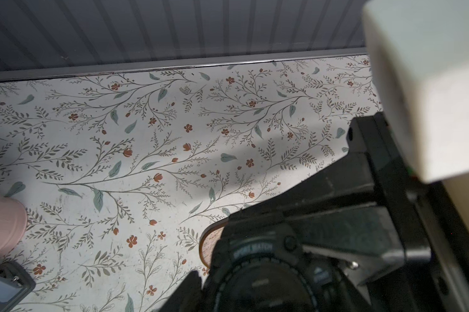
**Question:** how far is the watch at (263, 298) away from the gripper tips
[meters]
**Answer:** 0.024 meters

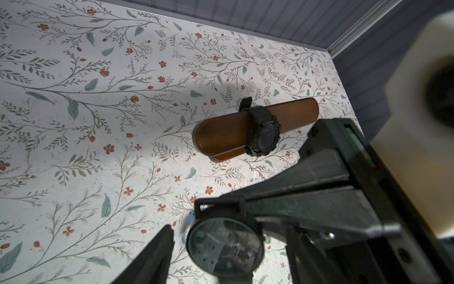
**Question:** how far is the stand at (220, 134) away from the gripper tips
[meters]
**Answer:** 0.119 meters

